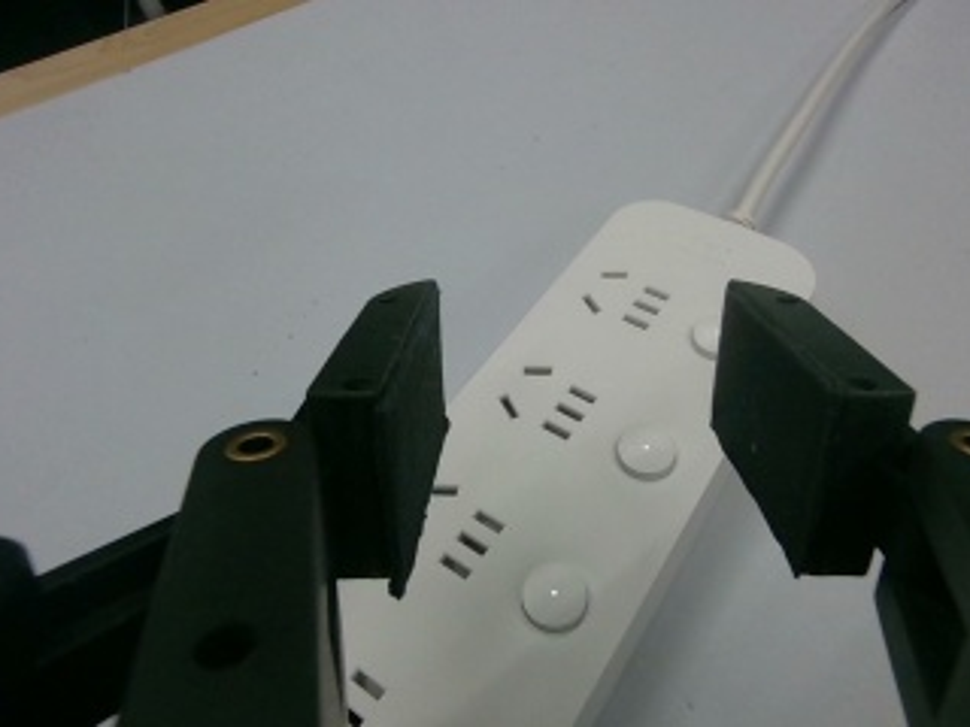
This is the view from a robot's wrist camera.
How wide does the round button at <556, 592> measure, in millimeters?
14 millimeters
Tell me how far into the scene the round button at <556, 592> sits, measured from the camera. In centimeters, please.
14.2 centimeters
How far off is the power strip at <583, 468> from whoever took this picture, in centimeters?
16.2 centimeters
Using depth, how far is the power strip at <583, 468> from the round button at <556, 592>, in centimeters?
3.2 centimeters
